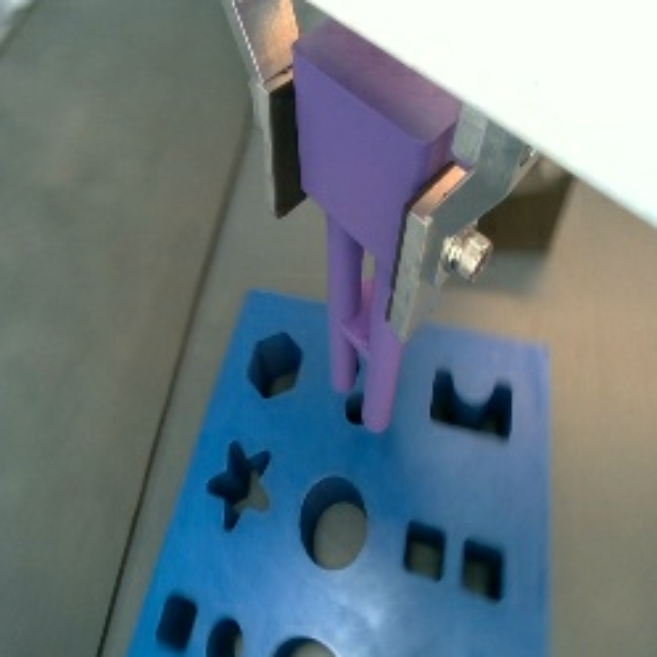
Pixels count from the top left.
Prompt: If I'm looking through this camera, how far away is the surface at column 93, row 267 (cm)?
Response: Estimated at 34.5 cm.

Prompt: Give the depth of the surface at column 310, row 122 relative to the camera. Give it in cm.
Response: Its depth is about 13.8 cm.

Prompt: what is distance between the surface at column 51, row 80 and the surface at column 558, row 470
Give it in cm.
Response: It's about 47.9 cm.

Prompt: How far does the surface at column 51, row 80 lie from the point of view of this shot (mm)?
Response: About 357 mm from the camera.

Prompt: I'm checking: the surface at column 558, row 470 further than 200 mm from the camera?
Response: Yep.

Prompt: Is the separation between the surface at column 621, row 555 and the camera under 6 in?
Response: Nope.

